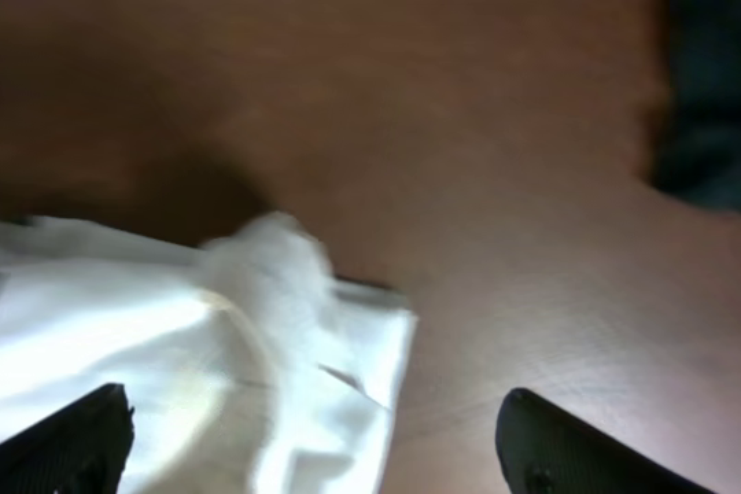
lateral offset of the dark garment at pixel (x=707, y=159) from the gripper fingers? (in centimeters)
That's 17.2 cm to the right.
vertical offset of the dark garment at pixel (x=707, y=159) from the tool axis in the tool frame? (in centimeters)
Moving 2.5 cm up aligns it.
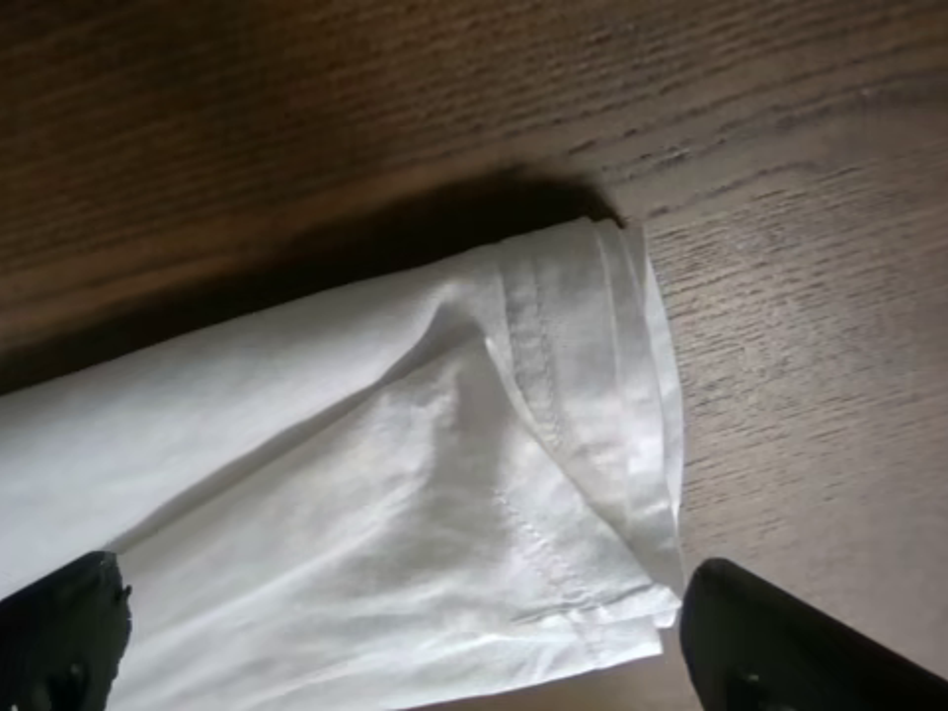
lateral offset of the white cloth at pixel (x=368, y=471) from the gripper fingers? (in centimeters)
That's 0.8 cm to the left.
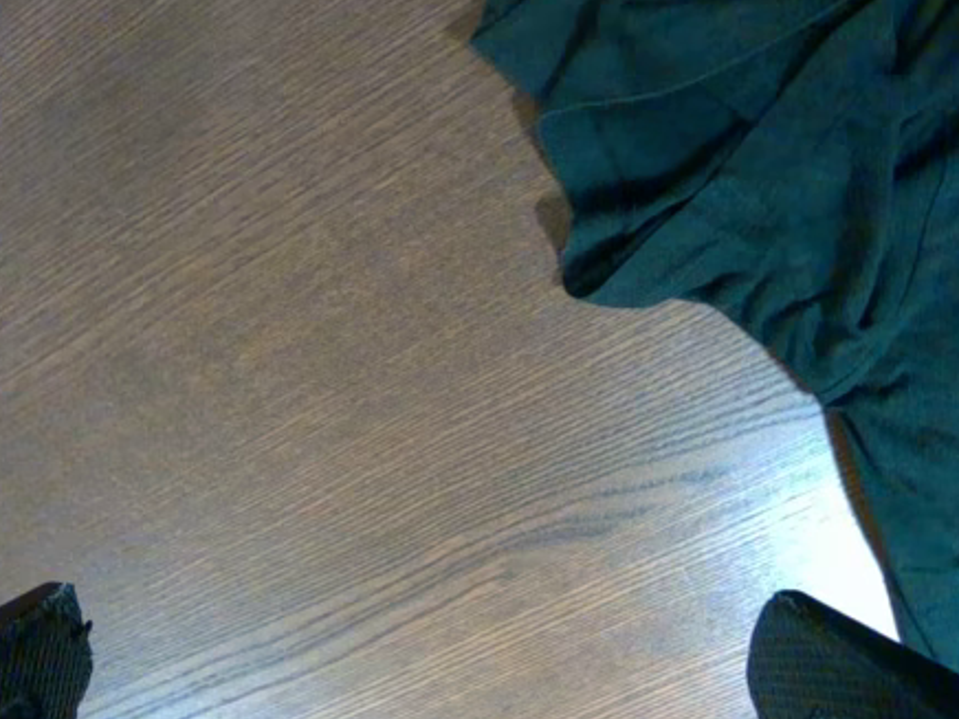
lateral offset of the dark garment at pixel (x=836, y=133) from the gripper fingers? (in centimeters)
That's 14.7 cm to the right.
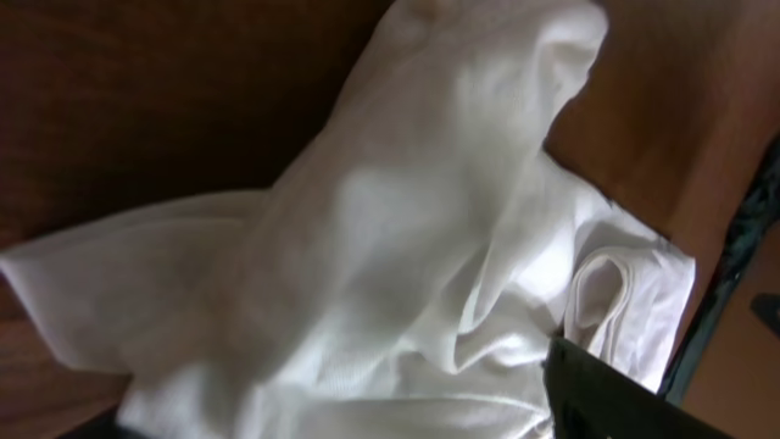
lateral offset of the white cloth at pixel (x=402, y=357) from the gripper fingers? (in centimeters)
That's 0.4 cm to the right.
